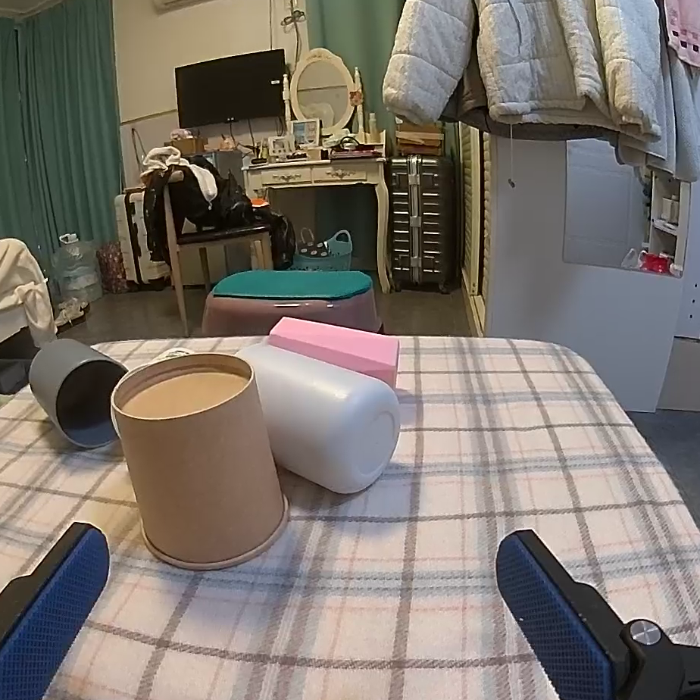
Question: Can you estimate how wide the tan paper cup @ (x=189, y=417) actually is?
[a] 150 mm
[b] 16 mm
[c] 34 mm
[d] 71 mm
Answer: d

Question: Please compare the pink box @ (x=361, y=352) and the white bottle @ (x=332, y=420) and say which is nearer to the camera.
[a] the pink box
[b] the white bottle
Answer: b

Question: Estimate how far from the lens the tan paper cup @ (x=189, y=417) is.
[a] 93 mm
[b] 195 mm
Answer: b

